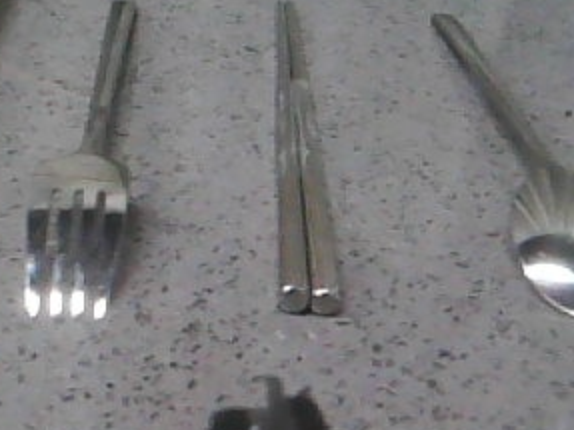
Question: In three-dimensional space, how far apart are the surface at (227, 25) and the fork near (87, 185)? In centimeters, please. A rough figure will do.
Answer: About 15 cm.

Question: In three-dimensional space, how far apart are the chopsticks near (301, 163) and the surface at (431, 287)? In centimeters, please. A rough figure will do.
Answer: About 6 cm.

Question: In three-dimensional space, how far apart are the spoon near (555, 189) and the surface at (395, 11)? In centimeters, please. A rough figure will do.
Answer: About 14 cm.

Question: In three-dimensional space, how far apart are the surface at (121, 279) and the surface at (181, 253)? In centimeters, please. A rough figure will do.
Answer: About 2 cm.

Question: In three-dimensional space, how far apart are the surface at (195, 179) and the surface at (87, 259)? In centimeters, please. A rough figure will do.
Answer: About 5 cm.

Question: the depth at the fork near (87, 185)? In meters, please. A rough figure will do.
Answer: About 0.24 m.

